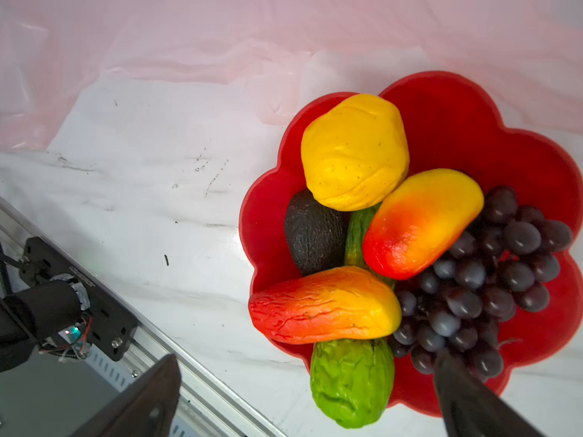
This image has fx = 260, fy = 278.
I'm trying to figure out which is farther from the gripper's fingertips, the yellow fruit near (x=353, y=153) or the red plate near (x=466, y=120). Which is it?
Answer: red plate
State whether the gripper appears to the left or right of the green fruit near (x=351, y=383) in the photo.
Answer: left
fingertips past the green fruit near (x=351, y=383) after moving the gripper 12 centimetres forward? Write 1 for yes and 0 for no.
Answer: 1
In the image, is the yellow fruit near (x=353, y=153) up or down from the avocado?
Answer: up
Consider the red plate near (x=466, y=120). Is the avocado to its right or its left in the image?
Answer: left
